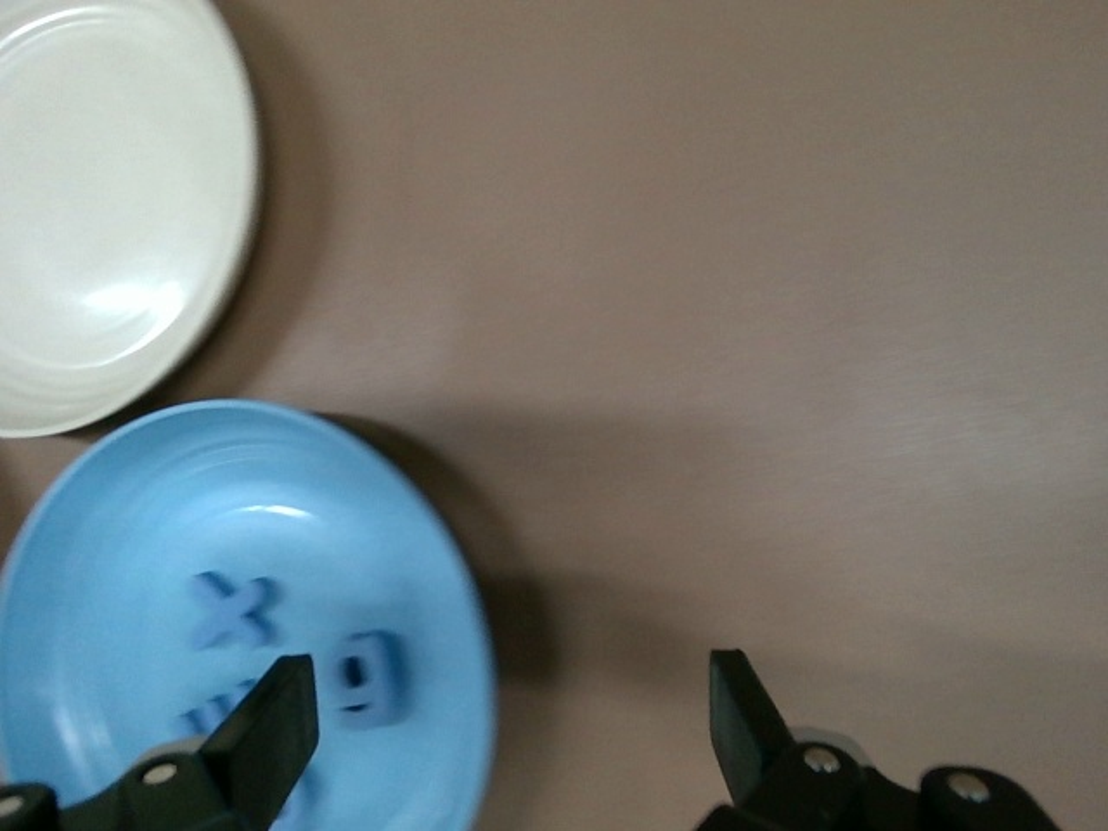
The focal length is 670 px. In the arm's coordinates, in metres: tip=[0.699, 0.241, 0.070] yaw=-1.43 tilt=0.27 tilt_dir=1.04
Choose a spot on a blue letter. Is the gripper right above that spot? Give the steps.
Blue letter: at (366, 672)
Spot straight below the gripper: (569, 598)
Offset right in the picture: about -0.074 m
Offset up in the picture: about -0.028 m
Picture right, in the arm's axes = (cos(yaw), sin(yaw)) = (cos(-1.43), sin(-1.43)) = (0.140, -0.990)
Picture up, in the arm's axes = (-sin(yaw), cos(yaw)) = (0.990, 0.140)
Move = offset right * picture right + offset up * picture up = -0.074 * (0.140, -0.990) + (-0.028) * (0.990, 0.140) = (-0.038, 0.069) m
Goal = tip + move = (0.699, 0.241) + (-0.038, 0.069) = (0.661, 0.310) m
Distance to move = sqrt((-0.038)^2 + 0.069^2) = 0.079 m
Lined up (within 0.02 m)? 0.079 >= 0.02, so no
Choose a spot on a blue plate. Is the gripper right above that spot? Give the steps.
Blue plate: at (120, 520)
Spot straight below the gripper: (569, 598)
Offset right in the picture: about -0.175 m
Offset up in the picture: about 0.027 m
Picture right, in the arm's axes = (cos(yaw), sin(yaw)) = (cos(-1.43), sin(-1.43)) = (0.140, -0.990)
Picture up, in the arm's axes = (-sin(yaw), cos(yaw)) = (0.990, 0.140)
Move = offset right * picture right + offset up * picture up = -0.175 * (0.140, -0.990) + 0.027 * (0.990, 0.140) = (0.002, 0.177) m
Goal = tip + move = (0.699, 0.241) + (0.002, 0.177) = (0.701, 0.418) m
Distance to move = sqrt(0.002^2 + 0.177^2) = 0.177 m
Lined up (within 0.02 m)? 0.177 >= 0.02, so no
